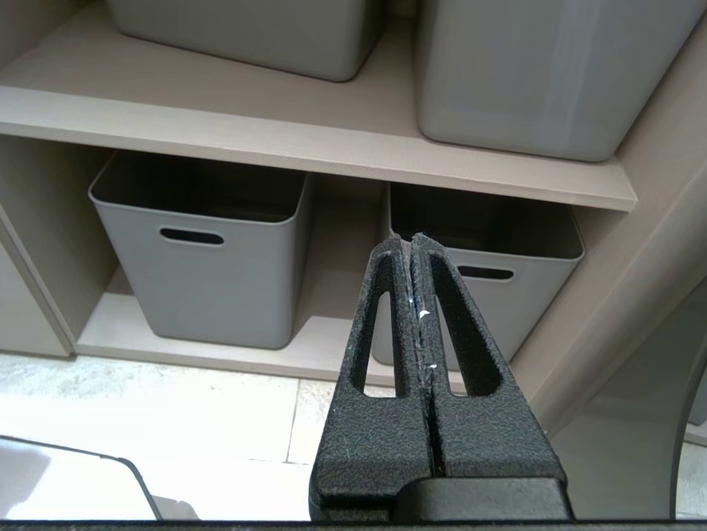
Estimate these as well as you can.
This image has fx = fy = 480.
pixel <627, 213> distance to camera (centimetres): 52.5
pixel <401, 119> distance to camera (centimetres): 56.9
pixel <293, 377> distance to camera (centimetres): 81.1
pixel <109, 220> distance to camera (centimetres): 58.9
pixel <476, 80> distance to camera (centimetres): 47.4
